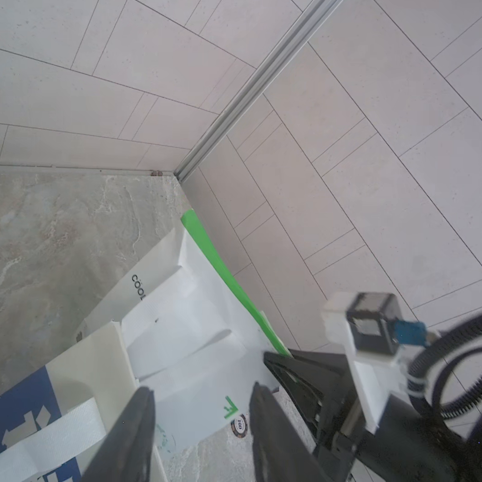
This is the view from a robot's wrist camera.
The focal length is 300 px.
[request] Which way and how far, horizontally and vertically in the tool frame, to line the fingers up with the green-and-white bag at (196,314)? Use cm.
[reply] Left: 0.8cm; down: 14.6cm.
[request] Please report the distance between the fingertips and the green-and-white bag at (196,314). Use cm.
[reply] 24.0cm.
